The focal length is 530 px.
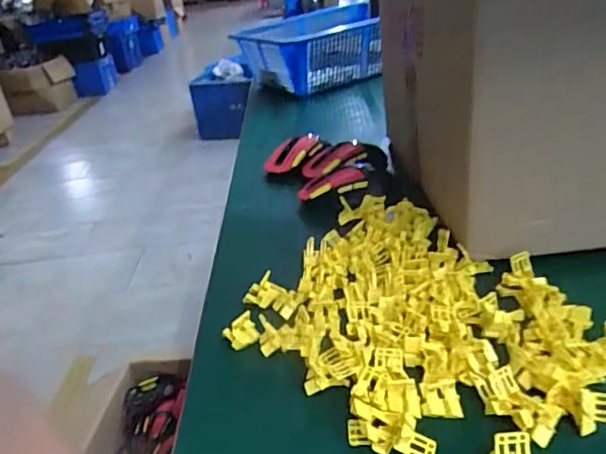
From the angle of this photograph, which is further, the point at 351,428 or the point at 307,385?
the point at 307,385

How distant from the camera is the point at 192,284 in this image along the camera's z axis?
1.793 metres

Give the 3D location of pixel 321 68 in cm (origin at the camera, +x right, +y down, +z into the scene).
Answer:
(3.6, -31.1, 104.3)

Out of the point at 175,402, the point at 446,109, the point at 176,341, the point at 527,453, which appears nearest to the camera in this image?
the point at 527,453

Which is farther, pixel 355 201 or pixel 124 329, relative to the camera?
pixel 124 329

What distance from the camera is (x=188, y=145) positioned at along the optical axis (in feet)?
9.491

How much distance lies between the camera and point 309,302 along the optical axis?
0.438 metres

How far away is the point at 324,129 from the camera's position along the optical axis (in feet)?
2.825

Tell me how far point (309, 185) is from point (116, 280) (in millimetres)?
1473

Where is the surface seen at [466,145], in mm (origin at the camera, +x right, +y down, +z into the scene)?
(187, -93, 614)

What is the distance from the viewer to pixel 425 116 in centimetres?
57.9

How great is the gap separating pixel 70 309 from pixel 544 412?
1.903 meters

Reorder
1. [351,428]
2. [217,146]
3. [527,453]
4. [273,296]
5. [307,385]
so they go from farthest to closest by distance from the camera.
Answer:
[217,146] → [273,296] → [307,385] → [351,428] → [527,453]

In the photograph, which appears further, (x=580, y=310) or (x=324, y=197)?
(x=324, y=197)

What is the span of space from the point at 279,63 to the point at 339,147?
1.612 ft

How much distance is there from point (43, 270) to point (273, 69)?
135.5cm

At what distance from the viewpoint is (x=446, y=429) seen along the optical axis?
1.093 ft

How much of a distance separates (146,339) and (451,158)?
139.7 cm

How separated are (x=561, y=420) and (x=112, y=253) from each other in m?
1.891

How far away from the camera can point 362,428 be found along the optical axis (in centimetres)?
32.9

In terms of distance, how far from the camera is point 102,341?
1.798 meters

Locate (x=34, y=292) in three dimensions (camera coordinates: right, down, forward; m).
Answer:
(-1.016, 0.248, 1.966)

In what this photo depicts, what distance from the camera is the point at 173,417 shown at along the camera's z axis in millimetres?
1102
